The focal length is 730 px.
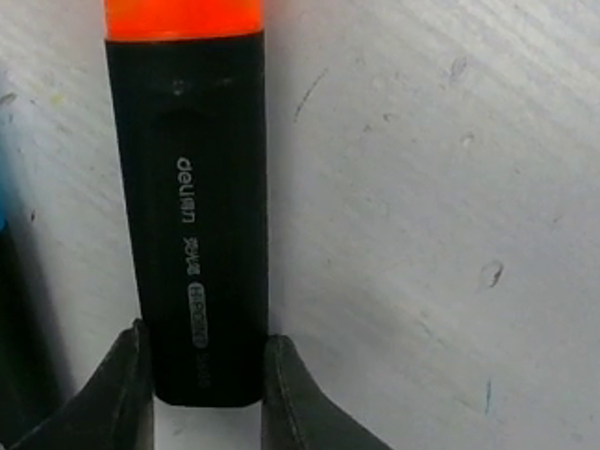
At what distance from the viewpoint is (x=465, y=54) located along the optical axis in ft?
0.442

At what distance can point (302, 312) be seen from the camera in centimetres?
15.1

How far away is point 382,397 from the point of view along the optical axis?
158 millimetres

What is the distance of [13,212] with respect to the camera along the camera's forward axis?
0.143 m

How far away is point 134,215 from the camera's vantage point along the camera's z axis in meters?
0.131

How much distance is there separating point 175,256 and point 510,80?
0.068m

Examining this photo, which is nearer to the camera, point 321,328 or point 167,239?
point 167,239

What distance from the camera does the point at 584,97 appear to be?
137mm

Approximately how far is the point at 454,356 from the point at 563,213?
36mm

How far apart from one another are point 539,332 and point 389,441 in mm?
39

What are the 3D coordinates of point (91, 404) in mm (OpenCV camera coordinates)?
(-29, 25, 98)

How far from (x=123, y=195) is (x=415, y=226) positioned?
58 mm

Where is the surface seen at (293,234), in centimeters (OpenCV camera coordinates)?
(-0.2, 0.2, 14.6)

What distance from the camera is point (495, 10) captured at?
132 millimetres

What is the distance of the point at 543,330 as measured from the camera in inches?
6.01

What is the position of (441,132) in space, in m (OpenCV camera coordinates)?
(0.026, -0.017, 0.139)

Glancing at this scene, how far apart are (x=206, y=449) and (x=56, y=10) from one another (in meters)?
0.099

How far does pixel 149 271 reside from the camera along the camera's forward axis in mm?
133

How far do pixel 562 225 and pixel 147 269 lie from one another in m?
0.079
